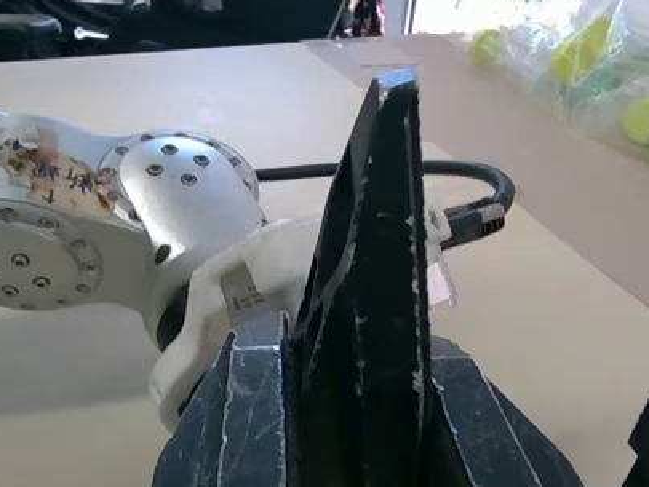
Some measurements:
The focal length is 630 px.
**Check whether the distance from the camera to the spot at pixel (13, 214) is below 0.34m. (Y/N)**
Y

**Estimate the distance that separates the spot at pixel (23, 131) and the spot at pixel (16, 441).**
0.110m

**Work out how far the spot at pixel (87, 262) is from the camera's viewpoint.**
0.205m

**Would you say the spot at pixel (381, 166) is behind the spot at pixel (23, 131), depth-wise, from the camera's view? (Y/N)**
N

